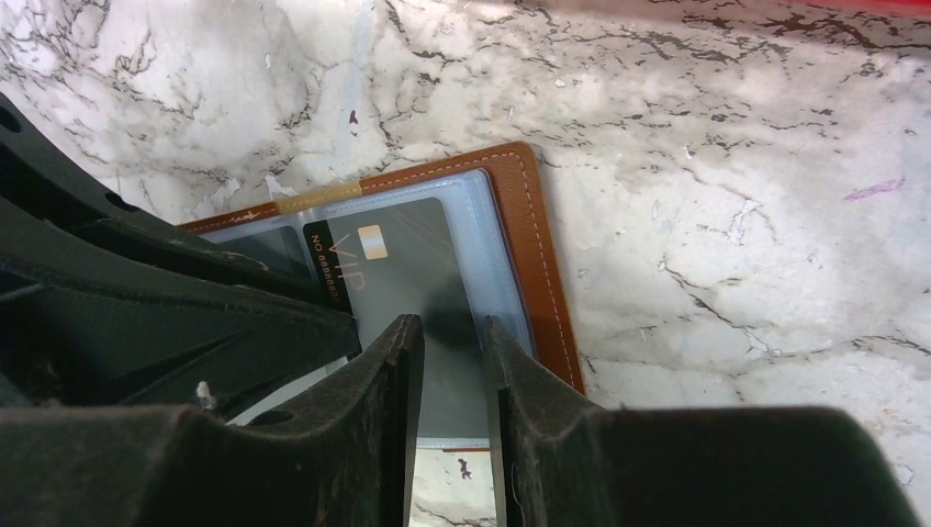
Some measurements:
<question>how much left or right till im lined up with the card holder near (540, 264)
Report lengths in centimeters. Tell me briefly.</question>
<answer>From here, 2.7 centimetres right.</answer>
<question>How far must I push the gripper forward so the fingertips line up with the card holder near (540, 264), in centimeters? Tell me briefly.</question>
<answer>Looks like 1.0 centimetres.</answer>
